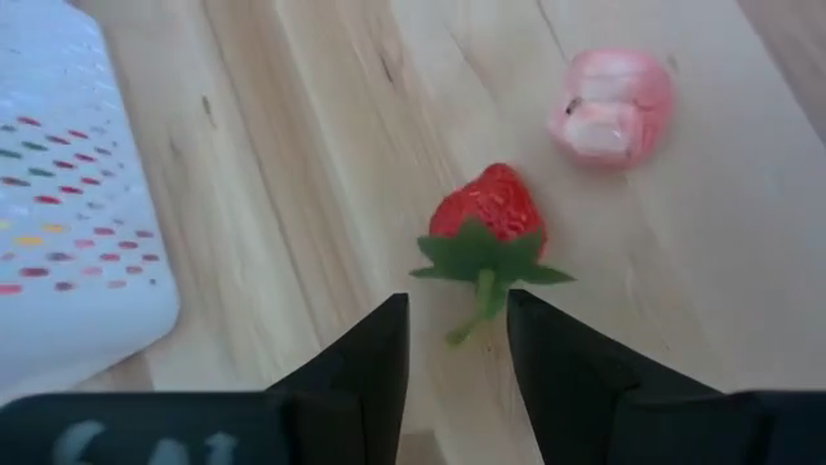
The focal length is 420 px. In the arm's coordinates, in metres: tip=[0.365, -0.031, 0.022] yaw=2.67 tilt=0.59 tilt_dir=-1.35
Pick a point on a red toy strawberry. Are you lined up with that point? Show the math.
Red toy strawberry: pixel (491, 226)
Where the gripper would land: (479, 304)
Gap right in the image: about 0.007 m
Gap up in the image: about 0.022 m
Image right, in the arm's axes = (cos(yaw), sin(yaw)) = (cos(2.67), sin(2.67)) = (-0.891, 0.454)
Image up, in the arm's axes = (-sin(yaw), cos(yaw)) = (-0.454, -0.891)
Move = gap right * image right + gap up * image up = 0.007 * (-0.891, 0.454) + 0.022 * (-0.454, -0.891) = (-0.016, -0.016) m
Target = tip + move = (0.365, -0.031) + (-0.016, -0.016) = (0.349, -0.047) m
Distance to move = sqrt((-0.016)^2 + (-0.016)^2) = 0.023 m
Lined up (within 0.02 m)? 0.023 >= 0.02, so no
